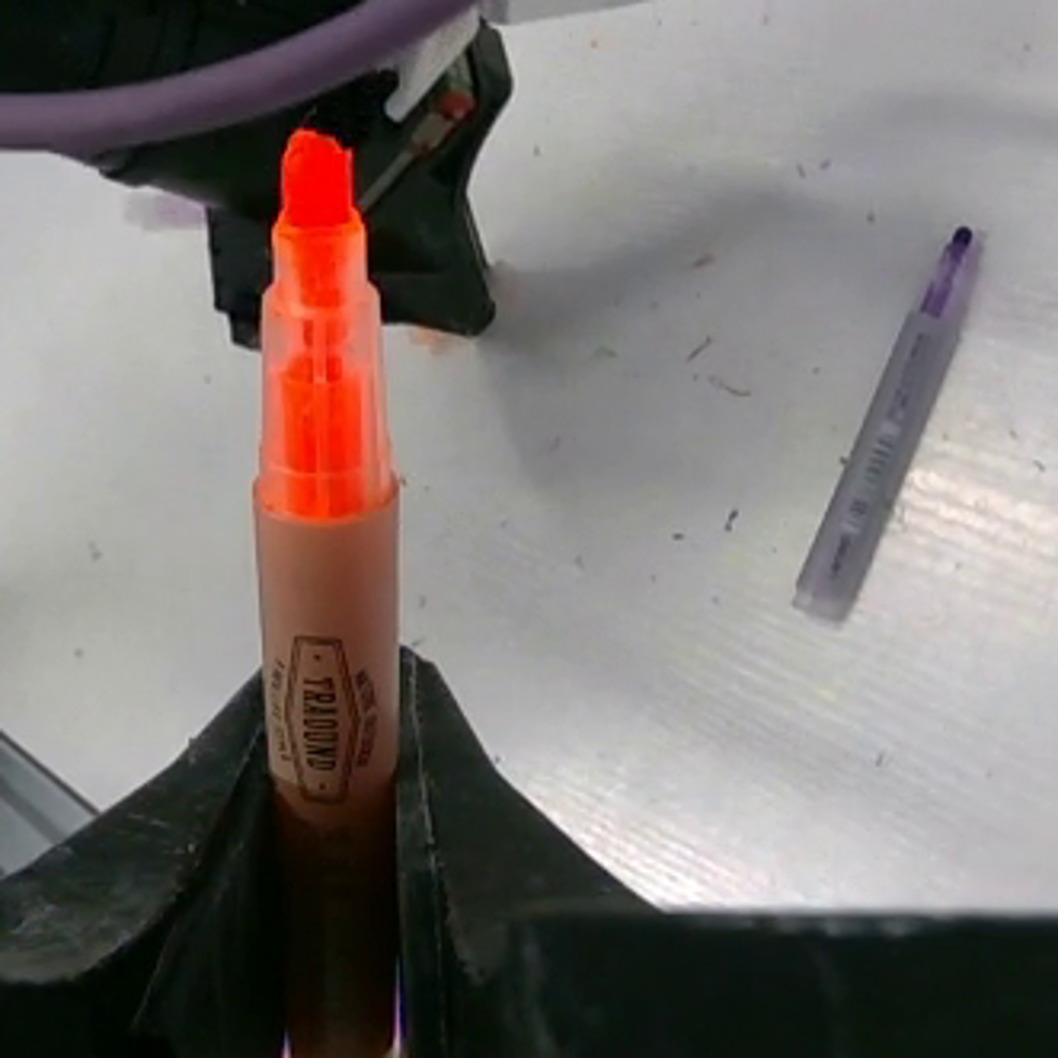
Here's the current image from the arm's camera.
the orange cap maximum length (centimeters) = 2.6
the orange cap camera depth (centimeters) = 8.8
